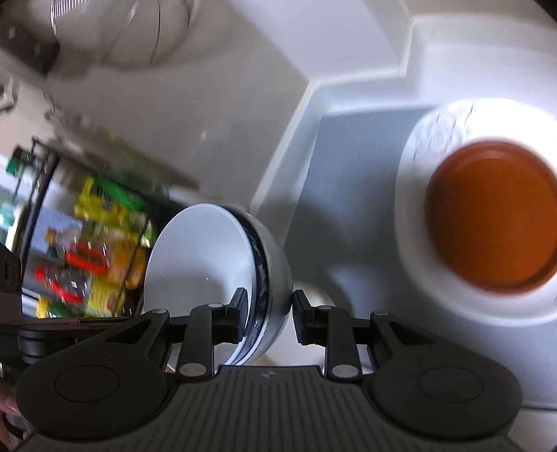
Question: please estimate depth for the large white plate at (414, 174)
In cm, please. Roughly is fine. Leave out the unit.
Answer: 22

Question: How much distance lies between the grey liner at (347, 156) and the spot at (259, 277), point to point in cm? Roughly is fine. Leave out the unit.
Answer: 24

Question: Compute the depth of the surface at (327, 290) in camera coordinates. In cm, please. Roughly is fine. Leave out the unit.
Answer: 28

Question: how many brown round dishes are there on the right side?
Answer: there is one brown round dish.

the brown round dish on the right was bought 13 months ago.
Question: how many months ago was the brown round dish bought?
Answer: it was bought 13 months ago.

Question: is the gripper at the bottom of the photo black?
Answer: yes, the gripper is black.

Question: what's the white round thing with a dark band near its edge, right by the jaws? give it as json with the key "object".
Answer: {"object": "cup"}

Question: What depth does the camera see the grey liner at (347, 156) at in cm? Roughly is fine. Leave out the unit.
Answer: 31

